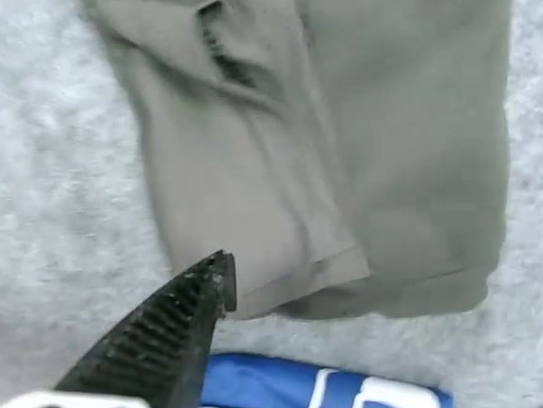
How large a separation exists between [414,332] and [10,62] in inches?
8.55

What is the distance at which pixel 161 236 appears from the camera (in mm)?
193

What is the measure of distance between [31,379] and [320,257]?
0.610 feet

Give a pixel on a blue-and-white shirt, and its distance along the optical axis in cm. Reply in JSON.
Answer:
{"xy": [255, 381], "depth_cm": 21.2}

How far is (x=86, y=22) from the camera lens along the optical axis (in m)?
0.155

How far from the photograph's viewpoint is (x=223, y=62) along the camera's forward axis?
0.160 m

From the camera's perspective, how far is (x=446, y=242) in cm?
19.4

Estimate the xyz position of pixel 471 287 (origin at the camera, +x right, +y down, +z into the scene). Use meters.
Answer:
(0.094, 0.039, 0.206)

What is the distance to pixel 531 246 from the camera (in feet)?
0.642

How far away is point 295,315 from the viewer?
21.3 cm

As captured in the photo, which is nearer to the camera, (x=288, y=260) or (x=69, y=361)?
(x=288, y=260)

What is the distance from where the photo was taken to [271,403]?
21.2cm

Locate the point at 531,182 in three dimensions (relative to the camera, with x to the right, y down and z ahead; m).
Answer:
(0.106, -0.009, 0.181)

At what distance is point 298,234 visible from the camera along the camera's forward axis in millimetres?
187

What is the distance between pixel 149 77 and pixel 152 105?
0.40 inches

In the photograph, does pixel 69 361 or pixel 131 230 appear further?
pixel 69 361

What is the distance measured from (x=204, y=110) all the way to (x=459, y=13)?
98 mm

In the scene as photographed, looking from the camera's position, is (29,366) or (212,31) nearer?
(212,31)
